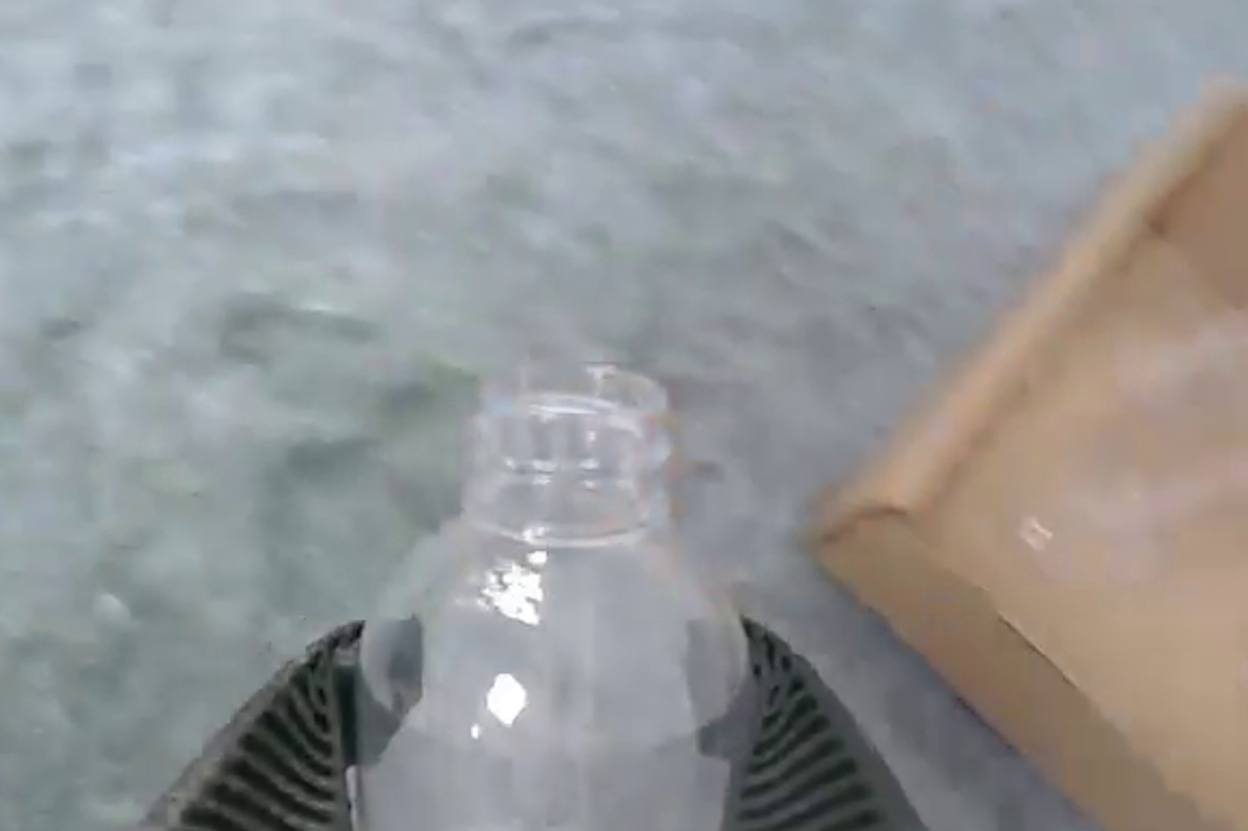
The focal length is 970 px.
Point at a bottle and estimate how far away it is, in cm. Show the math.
Pixel: (554, 696)
Endpoints: (360, 682), (747, 682)
Size in the image = 747 − 360 = 387 px
Real size ≈ 4.6 cm
Depth = focal length × real size / size in the image = 970 × 4.6 / 387 = 11.5 cm
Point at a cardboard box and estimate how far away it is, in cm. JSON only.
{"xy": [1057, 534], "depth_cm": 28.0}
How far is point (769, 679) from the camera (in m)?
0.12
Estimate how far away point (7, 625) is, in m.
0.22
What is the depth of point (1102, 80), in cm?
30.6
